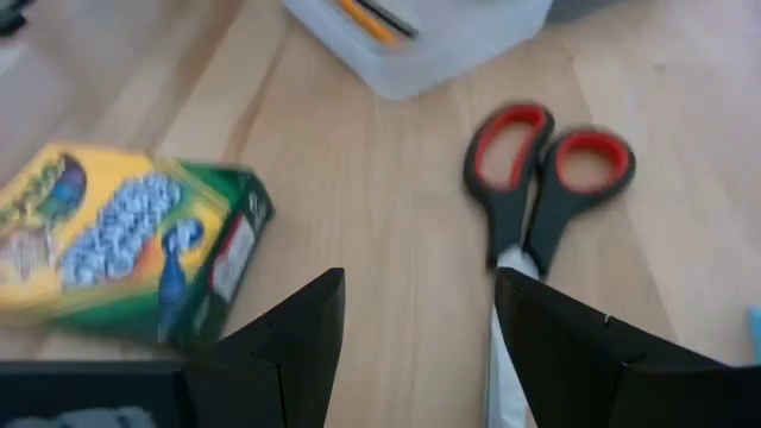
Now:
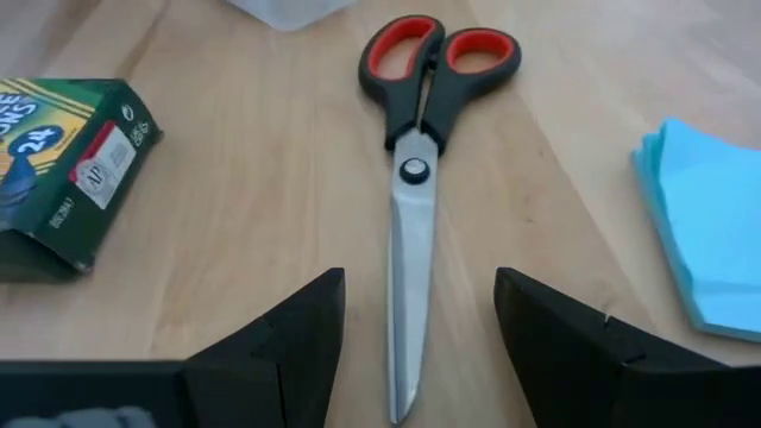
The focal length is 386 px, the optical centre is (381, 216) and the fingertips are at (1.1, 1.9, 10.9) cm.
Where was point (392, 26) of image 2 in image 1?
[500, 114]
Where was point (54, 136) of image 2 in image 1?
[197, 232]
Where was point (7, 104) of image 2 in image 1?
[157, 186]
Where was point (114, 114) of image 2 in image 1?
[243, 205]
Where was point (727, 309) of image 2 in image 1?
out of view
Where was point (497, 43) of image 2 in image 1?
[611, 151]
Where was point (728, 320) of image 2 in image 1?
out of view
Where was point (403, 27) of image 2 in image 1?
[511, 116]
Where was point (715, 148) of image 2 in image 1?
out of view
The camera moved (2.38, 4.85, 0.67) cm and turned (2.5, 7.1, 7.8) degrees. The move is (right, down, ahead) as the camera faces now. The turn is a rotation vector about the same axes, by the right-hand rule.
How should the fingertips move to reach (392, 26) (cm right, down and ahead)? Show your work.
In image 1: (500, 114)
Lens distortion: small
Without the rotation = (500, 114) rotated by (-2.5, -7.1, -7.8) degrees = (435, 123)
Shift in y = 123 - 26 = 97 px
Pixels from centre = 123 - 216 = -93 px
Depth = (focal length * move down - pixels from centre * move ahead) / shift = (386 * 4.85 - (-93) * 0.67) / 97 = (1872.1 - (-62.31)) / 97 = 1934.41 / 97 = 19.9 cm
Right of the camera = (x - centre x) * depth / focal length = (392 - 381) * 19.9 / 386 = 0.6 cm
Down from the camera = (y - centre y) * depth / focal length = (26 - 216) * 19.9 / 386 = -9.8 cm
Offset = (right, down, depth) - fingertips = (0.6, -9.8, 19.9) - (1.1, 1.9, 10.9) = (-0.5, -11.7, 9.0) cm
Between the fingers? no
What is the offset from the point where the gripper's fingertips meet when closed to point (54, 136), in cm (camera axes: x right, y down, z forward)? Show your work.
In image 1: (197, 232)
Lens distortion: small
Without the rotation = (197, 232) rotated by (-2.5, -7.1, -7.8) degrees = (139, 281)
Shift in y = 281 - 136 = 145 px
Pixels from centre = 281 - 216 = 65 px
Depth = (focal length * move down - pixels from centre * move ahead) / shift = (386 * 4.85 - 65 * 0.67) / 145 = (1872.1 - 43.55) / 145 = 1828.55 / 145 = 12.6 cm
Right of the camera: about -10.9 cm
Down from the camera: about -2.7 cm
Offset = (right, down, depth) - fingertips = (-10.9, -2.7, 12.6) - (1.1, 1.9, 10.9) = (-12.0, -4.6, 1.7) cm
Between the fingers? no
